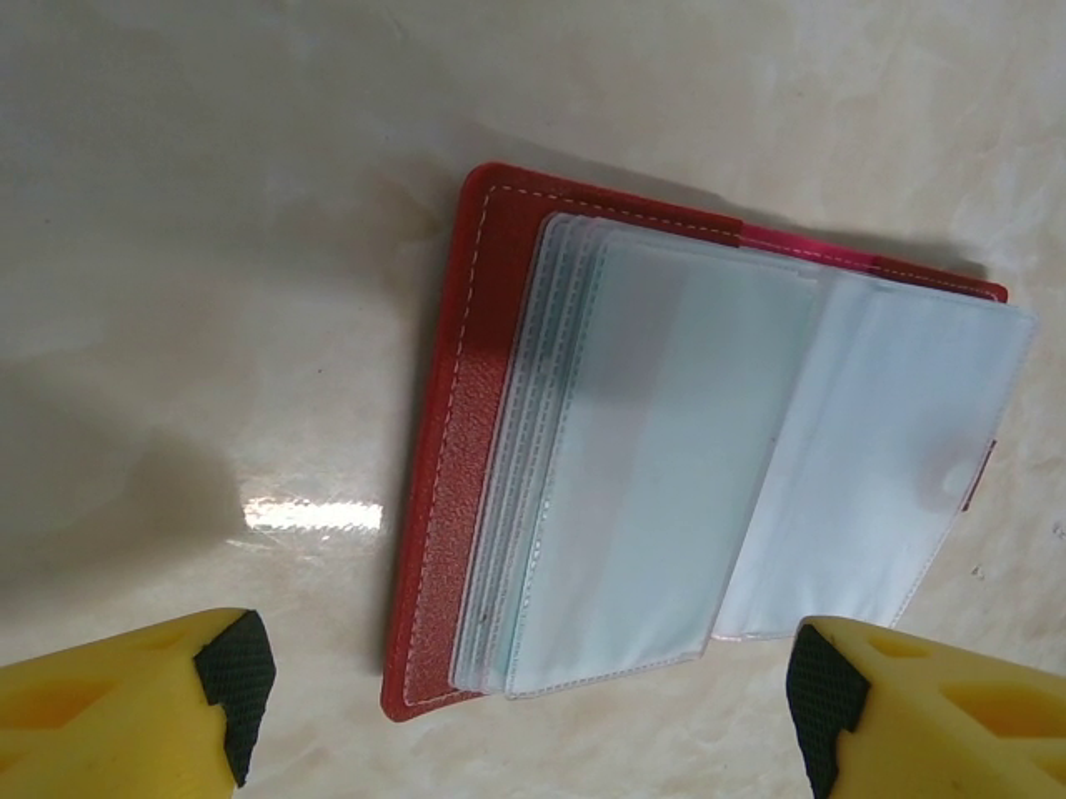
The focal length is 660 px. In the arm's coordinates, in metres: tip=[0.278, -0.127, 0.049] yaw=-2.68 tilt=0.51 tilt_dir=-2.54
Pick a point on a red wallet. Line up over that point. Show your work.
Red wallet: at (437, 500)
Where the gripper would land: (448, 540)
Offset right in the image: about -0.001 m
Offset up in the image: about 0.008 m
Image right, in the arm's axes = (cos(yaw), sin(yaw)) = (cos(-2.68), sin(-2.68)) = (-0.895, -0.445)
Image up, in the arm's axes = (-sin(yaw), cos(yaw)) = (0.445, -0.895)
Move = offset right * image right + offset up * image up = -0.001 * (-0.895, -0.445) + 0.008 * (0.445, -0.895) = (0.004, -0.007) m
Goal = tip + move = (0.278, -0.127) + (0.004, -0.007) = (0.282, -0.134) m
Distance to move = sqrt(0.004^2 + (-0.007)^2) = 0.008 m
Lined up before the move (within 0.02 m)? 0.008 < 0.02, so yes
